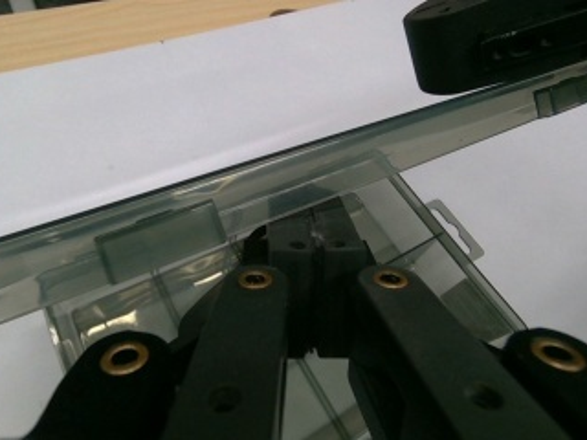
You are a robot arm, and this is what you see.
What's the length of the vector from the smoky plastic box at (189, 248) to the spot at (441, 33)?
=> approximately 0.084 metres
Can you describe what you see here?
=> Your black gripper is reaching over an open, see-through plastic case with compartments, which sits on a white surface with a strip of light wood behind it and a black object at the top right.
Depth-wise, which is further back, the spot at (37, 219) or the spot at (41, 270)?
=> the spot at (37, 219)
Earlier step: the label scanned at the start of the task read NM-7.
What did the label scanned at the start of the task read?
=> It read NM-7.
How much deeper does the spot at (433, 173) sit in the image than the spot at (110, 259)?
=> approximately 0.223 metres
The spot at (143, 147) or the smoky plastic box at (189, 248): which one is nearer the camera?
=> the smoky plastic box at (189, 248)
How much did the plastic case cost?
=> I can't tell what the case cost from a photo.
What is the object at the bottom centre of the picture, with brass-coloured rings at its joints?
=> It is your own black gripper, with its two fingers brought together.
